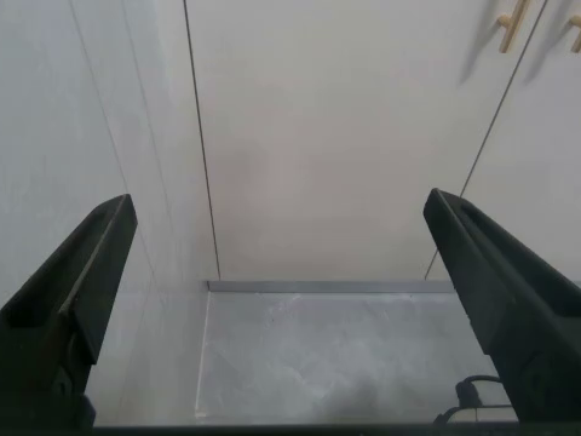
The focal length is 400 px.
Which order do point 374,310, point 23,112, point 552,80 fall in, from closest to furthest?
point 23,112, point 552,80, point 374,310

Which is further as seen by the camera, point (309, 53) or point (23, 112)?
point (309, 53)

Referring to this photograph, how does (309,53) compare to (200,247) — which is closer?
(309,53)

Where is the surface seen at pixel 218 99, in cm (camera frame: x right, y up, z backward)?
(-10.0, 16.1, -53.3)

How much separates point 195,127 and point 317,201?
0.808ft

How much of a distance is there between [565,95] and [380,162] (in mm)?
256

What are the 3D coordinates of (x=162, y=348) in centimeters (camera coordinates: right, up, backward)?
(-15.4, -15.7, -45.9)

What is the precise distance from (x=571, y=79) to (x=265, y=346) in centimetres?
64.3

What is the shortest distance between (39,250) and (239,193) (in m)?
0.468

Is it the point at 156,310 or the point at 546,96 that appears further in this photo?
the point at 546,96

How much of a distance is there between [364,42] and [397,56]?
4.8cm

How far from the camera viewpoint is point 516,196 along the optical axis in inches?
27.70

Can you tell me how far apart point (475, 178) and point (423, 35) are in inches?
10.64

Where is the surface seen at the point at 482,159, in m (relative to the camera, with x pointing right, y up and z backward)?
(0.296, 0.091, -0.642)

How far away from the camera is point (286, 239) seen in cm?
75.6

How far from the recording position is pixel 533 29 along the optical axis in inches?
19.90

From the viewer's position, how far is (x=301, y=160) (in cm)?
62.1

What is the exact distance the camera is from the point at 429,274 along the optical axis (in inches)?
33.38

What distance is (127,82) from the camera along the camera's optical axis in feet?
1.053

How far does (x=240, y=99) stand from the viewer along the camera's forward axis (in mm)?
537

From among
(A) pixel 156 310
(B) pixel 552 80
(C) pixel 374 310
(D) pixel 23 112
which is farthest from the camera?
(C) pixel 374 310

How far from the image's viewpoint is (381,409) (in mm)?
709

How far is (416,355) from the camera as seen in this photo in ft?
2.585
